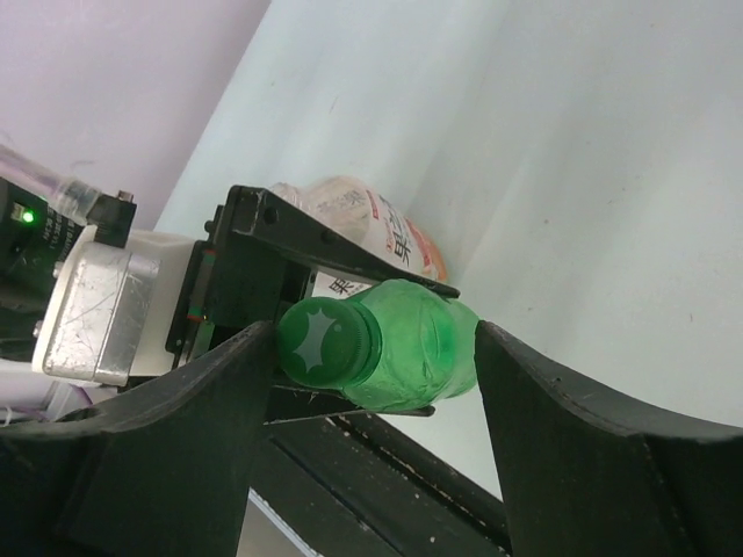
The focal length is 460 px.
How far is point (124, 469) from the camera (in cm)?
6.4
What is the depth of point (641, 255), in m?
0.389
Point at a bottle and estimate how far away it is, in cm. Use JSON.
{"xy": [392, 345], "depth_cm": 17.4}
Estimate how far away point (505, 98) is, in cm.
49.3
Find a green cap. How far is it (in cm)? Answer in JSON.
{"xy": [329, 337], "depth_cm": 14.4}
